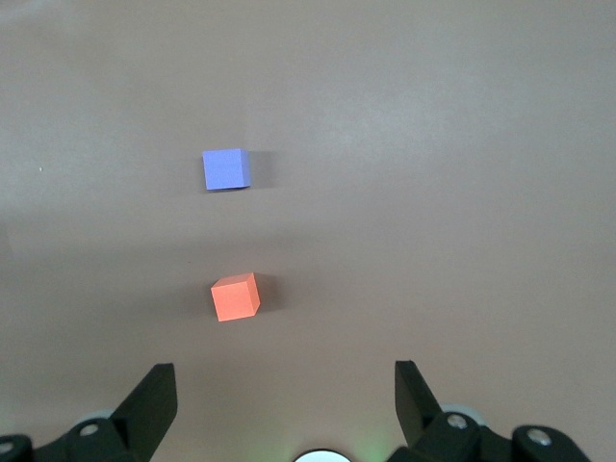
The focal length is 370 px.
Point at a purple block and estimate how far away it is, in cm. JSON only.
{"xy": [226, 170], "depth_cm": 58.2}
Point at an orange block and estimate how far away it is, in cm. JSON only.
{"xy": [236, 297], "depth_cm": 61.8}
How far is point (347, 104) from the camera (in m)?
0.624
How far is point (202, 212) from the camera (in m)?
0.661
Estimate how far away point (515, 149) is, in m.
0.627
